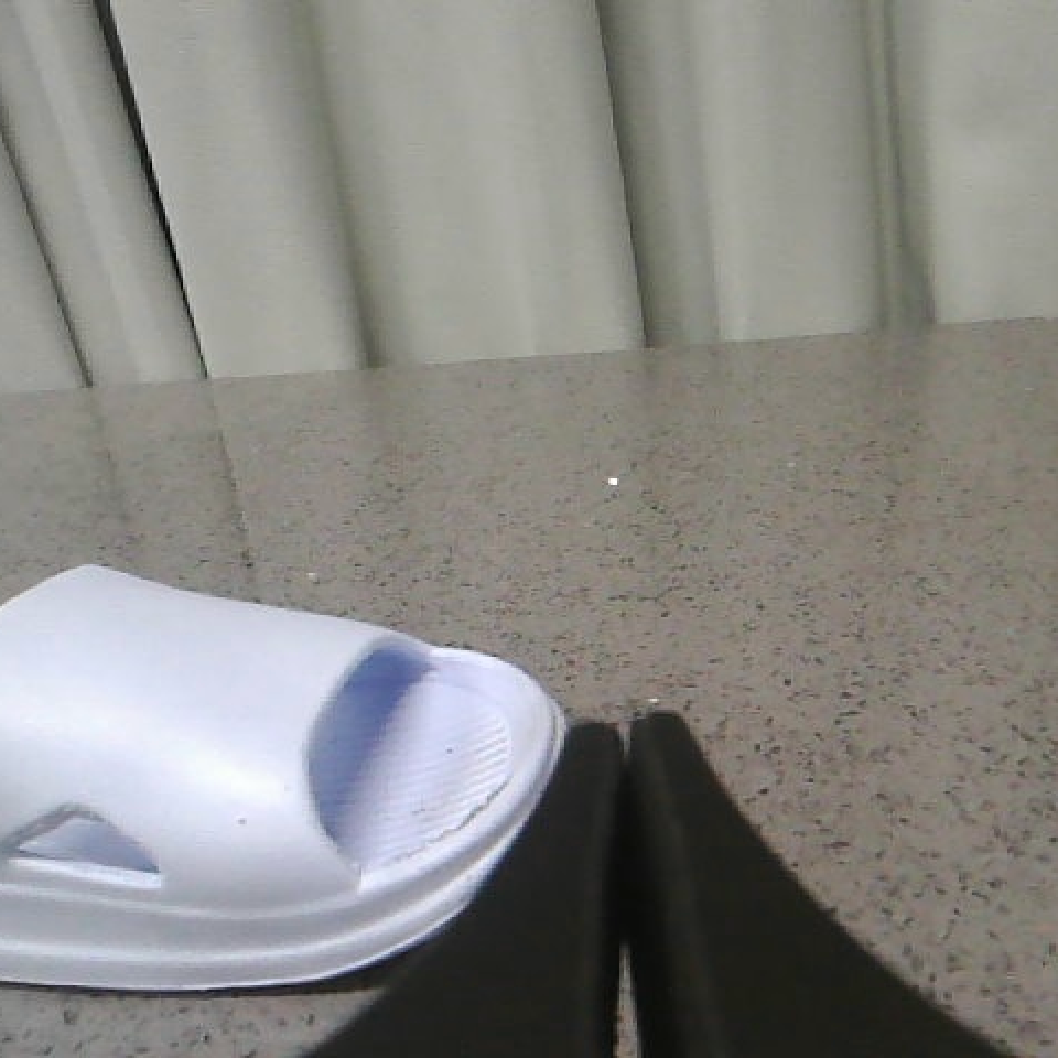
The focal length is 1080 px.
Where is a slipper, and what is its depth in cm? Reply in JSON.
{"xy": [181, 787], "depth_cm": 21.0}
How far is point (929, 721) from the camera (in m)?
0.27
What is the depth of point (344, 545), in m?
0.41
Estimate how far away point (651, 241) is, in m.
0.62
